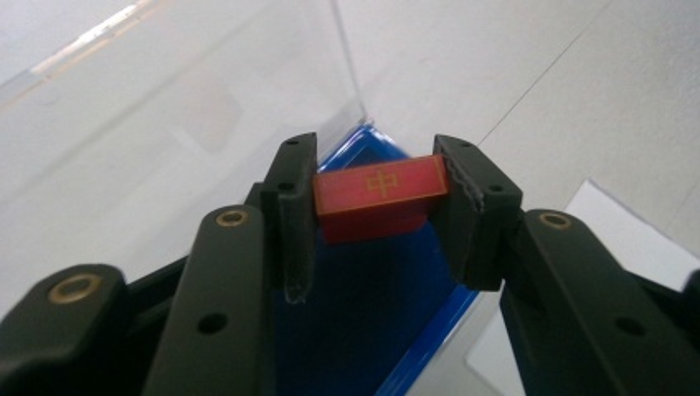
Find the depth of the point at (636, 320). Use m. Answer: Approx. 0.047m.
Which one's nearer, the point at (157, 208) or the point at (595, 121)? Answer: The point at (157, 208).
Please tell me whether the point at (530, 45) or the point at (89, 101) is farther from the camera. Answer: The point at (530, 45).
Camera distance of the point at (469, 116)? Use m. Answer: Approx. 0.186m.
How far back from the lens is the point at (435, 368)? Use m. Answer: Approx. 0.143m.
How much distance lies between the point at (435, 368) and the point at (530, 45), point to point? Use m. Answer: Approx. 0.182m.
